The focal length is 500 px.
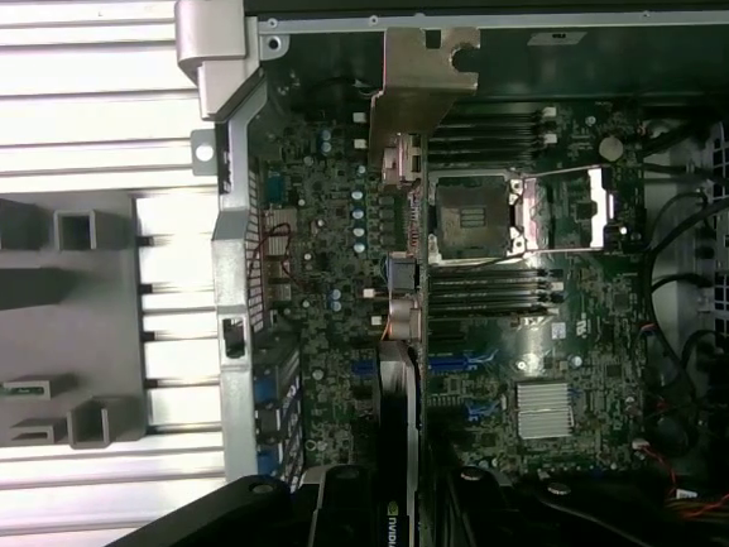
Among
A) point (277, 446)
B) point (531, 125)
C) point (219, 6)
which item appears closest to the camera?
point (219, 6)

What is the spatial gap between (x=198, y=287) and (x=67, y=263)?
10.8 centimetres

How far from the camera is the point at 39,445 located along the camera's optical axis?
39.3cm

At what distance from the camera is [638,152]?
15.67 inches

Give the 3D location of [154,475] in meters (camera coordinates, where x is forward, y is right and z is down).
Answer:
(0.421, -0.178, 0.172)

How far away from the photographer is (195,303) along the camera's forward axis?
42.0 cm

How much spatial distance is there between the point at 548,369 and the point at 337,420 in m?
0.177

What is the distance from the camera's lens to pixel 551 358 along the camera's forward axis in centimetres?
40.0

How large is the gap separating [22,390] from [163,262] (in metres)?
0.146

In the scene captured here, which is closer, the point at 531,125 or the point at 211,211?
the point at 531,125

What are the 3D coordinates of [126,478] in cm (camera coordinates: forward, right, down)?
(42.0, -20.2, 17.4)

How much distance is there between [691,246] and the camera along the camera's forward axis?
0.412m

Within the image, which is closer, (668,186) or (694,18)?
(694,18)

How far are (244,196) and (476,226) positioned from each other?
20.3cm

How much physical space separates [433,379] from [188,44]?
0.946ft

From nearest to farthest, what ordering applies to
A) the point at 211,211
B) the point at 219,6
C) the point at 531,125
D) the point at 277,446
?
the point at 219,6 < the point at 277,446 < the point at 531,125 < the point at 211,211

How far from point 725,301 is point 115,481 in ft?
1.740

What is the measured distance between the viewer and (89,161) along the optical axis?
41.6 cm

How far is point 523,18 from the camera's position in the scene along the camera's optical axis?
9.74 inches

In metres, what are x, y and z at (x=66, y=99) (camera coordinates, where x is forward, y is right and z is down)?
(0.415, -0.245, -0.143)

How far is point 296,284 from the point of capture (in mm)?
392

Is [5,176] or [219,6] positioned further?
[5,176]

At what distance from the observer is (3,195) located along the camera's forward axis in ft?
1.354
